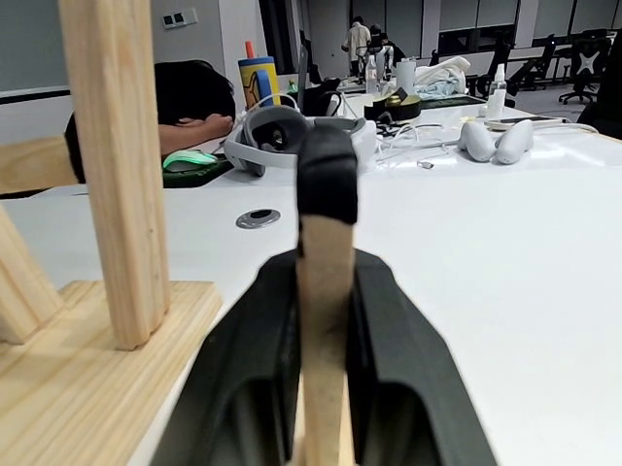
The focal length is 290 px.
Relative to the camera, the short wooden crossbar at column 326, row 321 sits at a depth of 7.1 centimeters.
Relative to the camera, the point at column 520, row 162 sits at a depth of 41.8 centimeters.
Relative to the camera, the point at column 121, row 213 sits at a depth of 14.0 centimeters.
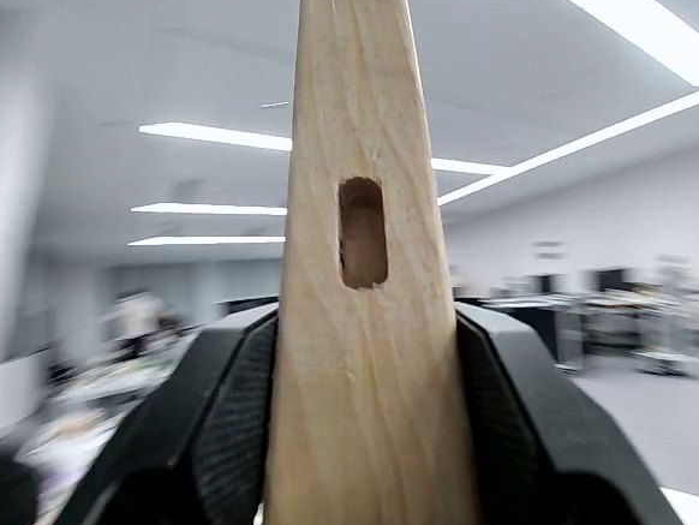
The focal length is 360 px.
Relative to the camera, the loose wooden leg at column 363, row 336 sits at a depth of 7.5 centimeters.
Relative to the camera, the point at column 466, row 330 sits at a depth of 7.2 centimeters.
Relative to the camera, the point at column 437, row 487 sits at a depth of 6.3 centimeters.
